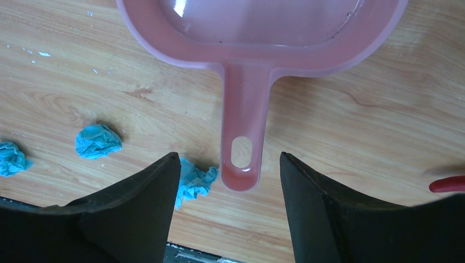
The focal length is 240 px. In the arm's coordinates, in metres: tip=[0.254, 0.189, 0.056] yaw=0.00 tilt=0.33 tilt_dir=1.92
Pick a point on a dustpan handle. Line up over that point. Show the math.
Dustpan handle: pixel (247, 85)
Where the gripper would land: (221, 157)
Offset right in the image ~ 0.016 m
Offset up in the image ~ 0.047 m
Image right, in the arm's axes = (cos(yaw), sin(yaw)) = (cos(0.00), sin(0.00)) = (1.000, 0.000)
Image up, in the arm's axes = (-sin(yaw), cos(yaw)) = (0.000, 1.000)
Move = offset right * image right + offset up * image up = 0.016 * (1.000, 0.000) + 0.047 * (0.000, 1.000) = (0.016, 0.047) m
New position = tip + move = (0.254, 0.189) + (0.016, 0.047) = (0.270, 0.236) m
Distance to move = sqrt(0.016**2 + 0.047**2) = 0.050 m
Lined up before the move (within 0.02 m)? 0.050 >= 0.02, so no
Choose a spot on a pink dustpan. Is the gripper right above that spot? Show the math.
Pink dustpan: pixel (260, 40)
Where the gripper would land: (221, 157)
Offset right in the image ~ 0.021 m
Offset up in the image ~ 0.064 m
Image right, in the arm's axes = (cos(yaw), sin(yaw)) = (cos(0.00), sin(0.00)) = (1.000, 0.000)
Image up, in the arm's axes = (-sin(yaw), cos(yaw)) = (0.000, 1.000)
Move = offset right * image right + offset up * image up = 0.021 * (1.000, 0.000) + 0.064 * (0.000, 1.000) = (0.021, 0.064) m
New position = tip + move = (0.254, 0.189) + (0.021, 0.064) = (0.275, 0.253) m
Distance to move = sqrt(0.021**2 + 0.064**2) = 0.067 m
Lined up (within 0.02 m)? 0.067 >= 0.02, so no
